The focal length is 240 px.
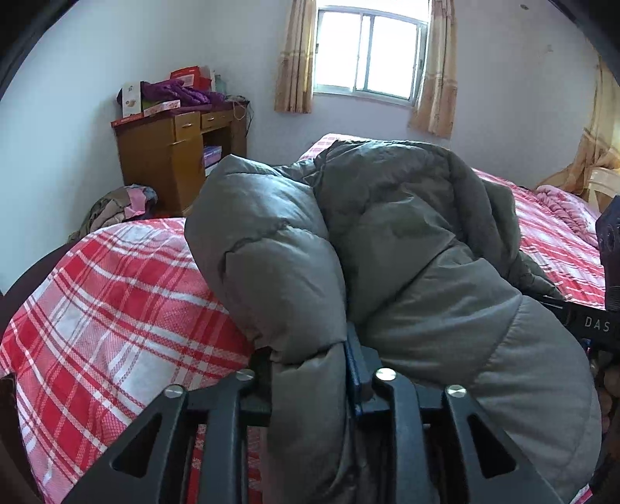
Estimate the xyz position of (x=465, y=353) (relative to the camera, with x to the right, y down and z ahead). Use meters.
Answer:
(0.077, 0.043, 0.097)

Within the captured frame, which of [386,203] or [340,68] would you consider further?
[340,68]

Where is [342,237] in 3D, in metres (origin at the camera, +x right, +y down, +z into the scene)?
(0.019, -0.020, 0.155)

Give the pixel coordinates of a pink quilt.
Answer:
(561, 209)

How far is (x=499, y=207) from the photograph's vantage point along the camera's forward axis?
155 mm

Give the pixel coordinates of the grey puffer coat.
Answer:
(387, 247)

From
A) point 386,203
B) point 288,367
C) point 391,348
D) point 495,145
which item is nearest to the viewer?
point 288,367

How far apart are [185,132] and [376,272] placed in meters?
1.498

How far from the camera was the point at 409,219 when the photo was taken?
0.139 metres

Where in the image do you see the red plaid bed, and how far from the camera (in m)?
(116, 294), 0.189 m

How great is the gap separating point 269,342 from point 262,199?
0.225 ft

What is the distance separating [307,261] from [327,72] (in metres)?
2.317

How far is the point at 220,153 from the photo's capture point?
1676mm

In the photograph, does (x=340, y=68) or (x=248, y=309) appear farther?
(x=340, y=68)

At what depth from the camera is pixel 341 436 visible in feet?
0.229

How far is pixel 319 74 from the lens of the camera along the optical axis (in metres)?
1.639

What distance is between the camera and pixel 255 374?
3.17 inches

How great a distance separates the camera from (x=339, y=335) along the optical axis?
0.303 ft

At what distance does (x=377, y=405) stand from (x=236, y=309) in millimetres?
75

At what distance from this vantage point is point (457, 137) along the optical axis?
1632mm
